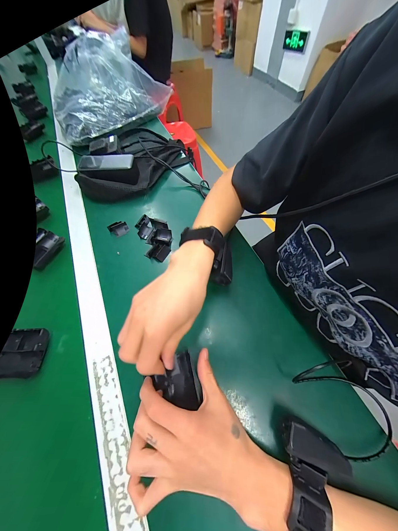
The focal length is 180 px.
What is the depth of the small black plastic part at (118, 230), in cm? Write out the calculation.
Edge pixels: (110, 233), (127, 224)
Real size ≈ 4.1 cm
Size in pixels = √((127 - 110)² + (233 - 224)²) = 19 px
Depth = focal length × real size / size in pixels = 180 × 4.1 / 19 = 38.8 cm
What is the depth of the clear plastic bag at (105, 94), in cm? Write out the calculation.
Edge pixels: (78, 27), (78, 147)
Real size ≈ 37.7 cm
Size in pixels = 147 - 27 = 120 px
Depth = focal length × real size / size in pixels = 180 × 37.7 / 120 = 56.6 cm
